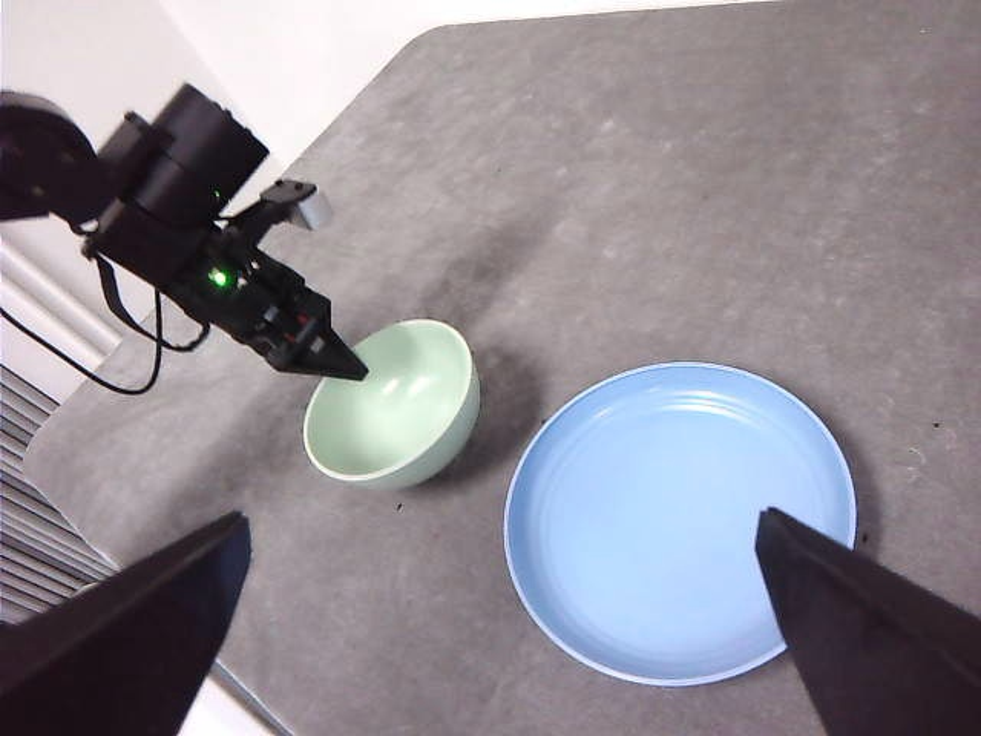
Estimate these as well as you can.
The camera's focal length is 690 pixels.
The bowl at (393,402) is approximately one hundred thirty-one millimetres in width.
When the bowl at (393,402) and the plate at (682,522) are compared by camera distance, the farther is the bowl.
